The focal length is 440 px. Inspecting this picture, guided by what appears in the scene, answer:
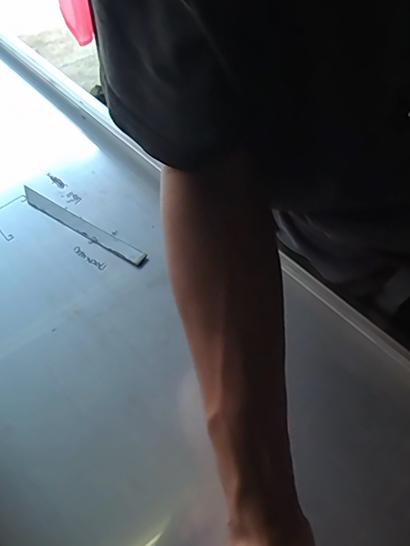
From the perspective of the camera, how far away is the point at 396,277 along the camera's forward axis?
0.403 meters

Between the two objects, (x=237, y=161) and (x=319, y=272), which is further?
(x=319, y=272)

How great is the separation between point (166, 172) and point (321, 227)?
170 millimetres

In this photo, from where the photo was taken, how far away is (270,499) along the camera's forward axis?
0.286 metres

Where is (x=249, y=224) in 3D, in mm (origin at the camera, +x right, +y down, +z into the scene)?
(31, -34, 312)

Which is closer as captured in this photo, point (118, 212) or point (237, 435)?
point (237, 435)

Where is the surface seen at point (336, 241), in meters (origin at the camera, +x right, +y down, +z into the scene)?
(0.123, -0.029, 0.419)

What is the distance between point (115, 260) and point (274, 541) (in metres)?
0.357

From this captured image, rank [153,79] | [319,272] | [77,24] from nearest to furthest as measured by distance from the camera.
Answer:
[153,79] < [319,272] < [77,24]

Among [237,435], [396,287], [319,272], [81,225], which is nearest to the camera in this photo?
[237,435]

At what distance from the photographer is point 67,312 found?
49.9cm

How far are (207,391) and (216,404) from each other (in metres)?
0.011

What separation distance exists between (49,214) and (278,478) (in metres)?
0.456

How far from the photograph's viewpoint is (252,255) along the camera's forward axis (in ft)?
1.023

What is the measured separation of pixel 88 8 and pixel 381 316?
6.761 ft

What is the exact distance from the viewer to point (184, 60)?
237 millimetres

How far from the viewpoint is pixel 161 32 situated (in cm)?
23.4

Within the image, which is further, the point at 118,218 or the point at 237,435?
the point at 118,218

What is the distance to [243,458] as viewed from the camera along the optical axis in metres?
0.287

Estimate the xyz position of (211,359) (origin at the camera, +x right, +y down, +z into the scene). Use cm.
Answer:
(0.5, 5.8, 29.7)

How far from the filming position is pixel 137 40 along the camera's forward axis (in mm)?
252

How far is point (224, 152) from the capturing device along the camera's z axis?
28.5 cm

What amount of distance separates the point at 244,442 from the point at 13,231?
1.444ft
